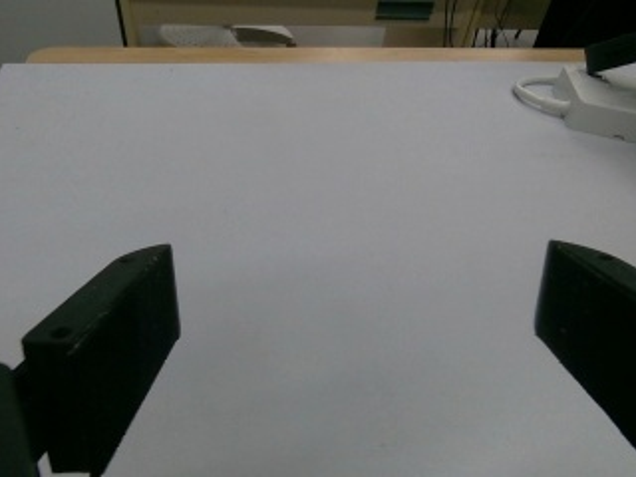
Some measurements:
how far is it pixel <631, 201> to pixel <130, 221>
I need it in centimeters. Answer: 31.3
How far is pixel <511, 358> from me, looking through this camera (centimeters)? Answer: 18.6
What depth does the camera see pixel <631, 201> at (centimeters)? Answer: 28.8
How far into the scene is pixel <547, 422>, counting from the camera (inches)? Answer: 6.5
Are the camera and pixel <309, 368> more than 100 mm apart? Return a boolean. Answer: True
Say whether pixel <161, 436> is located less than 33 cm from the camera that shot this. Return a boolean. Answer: True
